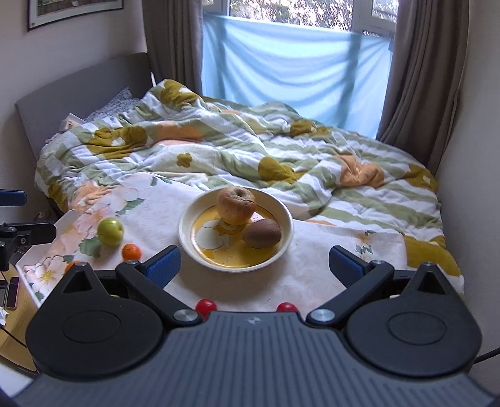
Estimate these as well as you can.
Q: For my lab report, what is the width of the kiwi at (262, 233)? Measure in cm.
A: 6.0 cm.
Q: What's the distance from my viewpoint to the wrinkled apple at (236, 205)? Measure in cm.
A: 38.3 cm.
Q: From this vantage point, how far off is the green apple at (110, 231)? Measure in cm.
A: 34.8 cm.
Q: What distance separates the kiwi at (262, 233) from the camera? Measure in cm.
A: 36.2 cm.
